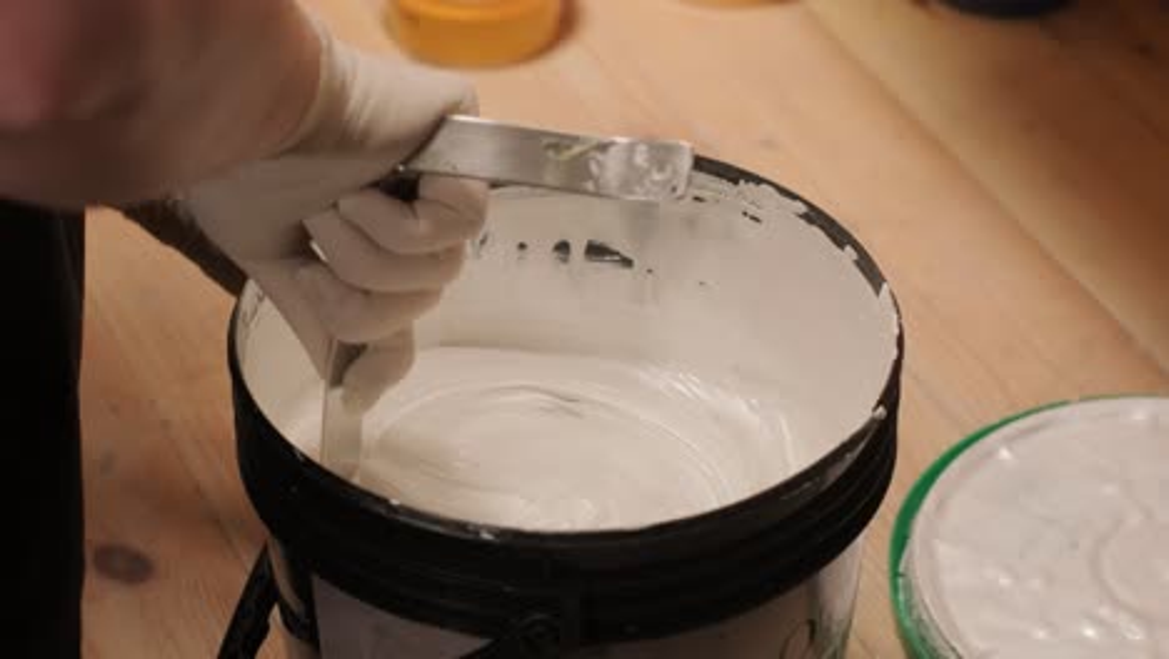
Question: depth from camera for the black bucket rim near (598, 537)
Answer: About 95.8 cm.

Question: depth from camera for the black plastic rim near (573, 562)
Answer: About 96.4 cm.

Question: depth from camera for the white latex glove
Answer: About 103.0 cm.

